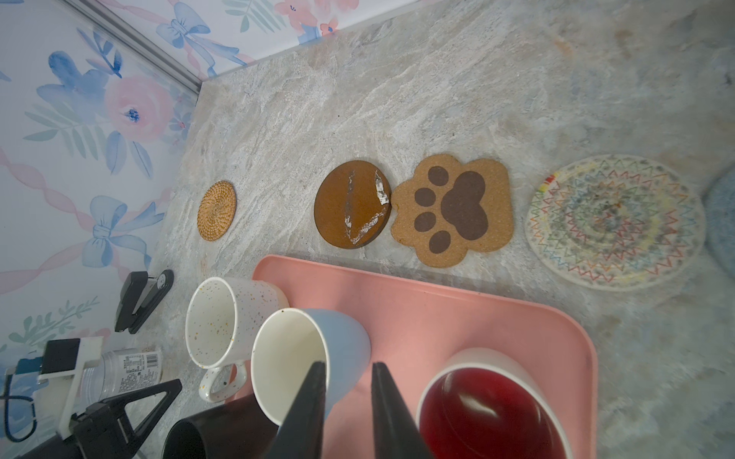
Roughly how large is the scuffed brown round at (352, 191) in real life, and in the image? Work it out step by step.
True size ~ 11.4 cm
Endpoints: (352, 160), (352, 249)
Apparent size = 249 - 160 = 89 px
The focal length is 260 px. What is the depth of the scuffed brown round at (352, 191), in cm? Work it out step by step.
Distance = focal length * true size / apparent size = 260 * 11.4 / 89 = 33.3 cm
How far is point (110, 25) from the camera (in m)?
0.53
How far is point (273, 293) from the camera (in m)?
0.32
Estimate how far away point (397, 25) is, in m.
0.38
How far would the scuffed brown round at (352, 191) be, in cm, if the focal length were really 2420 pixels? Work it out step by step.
Distance = focal length * true size / apparent size = 2420 * 11.4 / 89 = 310.0 cm
